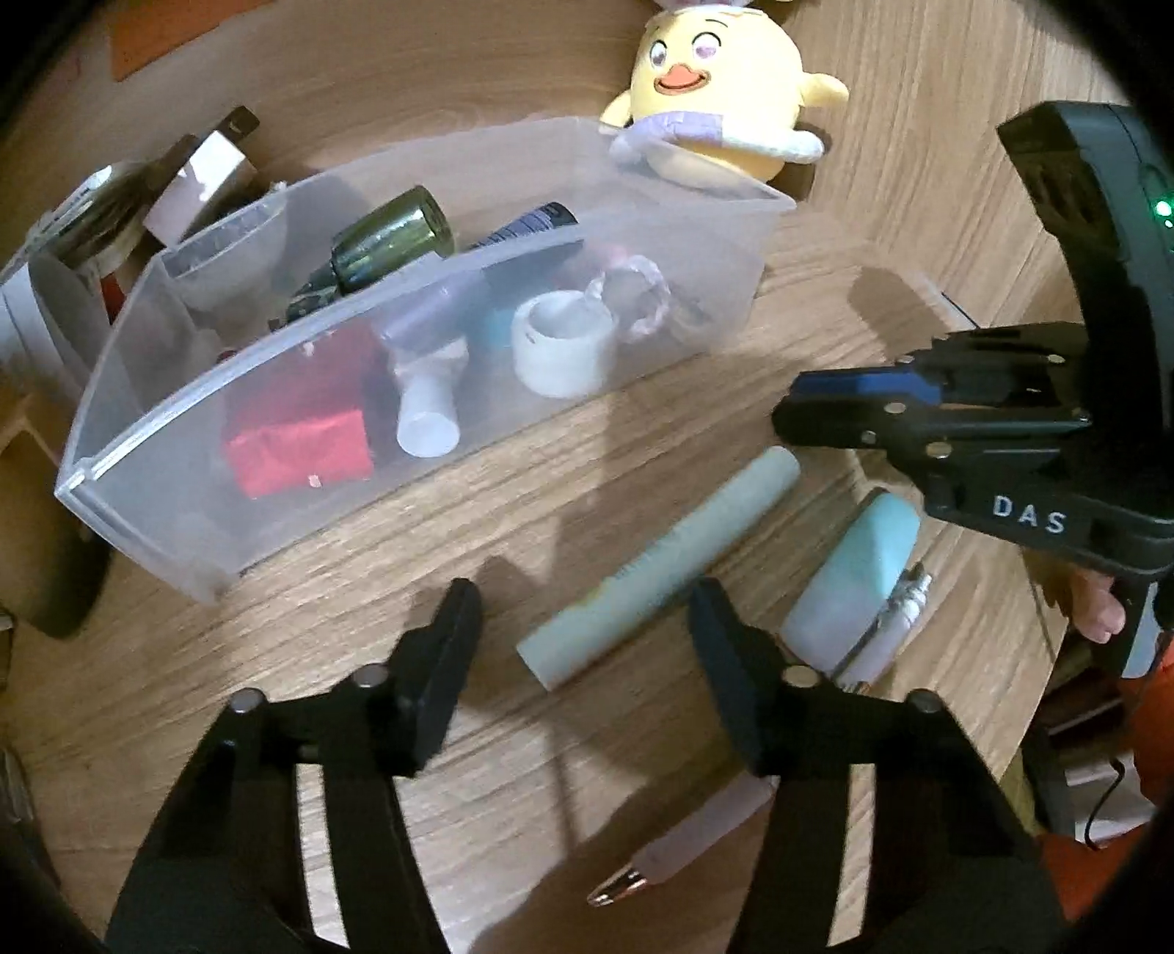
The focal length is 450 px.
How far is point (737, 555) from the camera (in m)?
0.136
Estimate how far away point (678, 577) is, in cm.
12.1
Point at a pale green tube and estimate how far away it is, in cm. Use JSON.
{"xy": [596, 624], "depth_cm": 11.1}
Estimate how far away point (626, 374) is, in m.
0.171
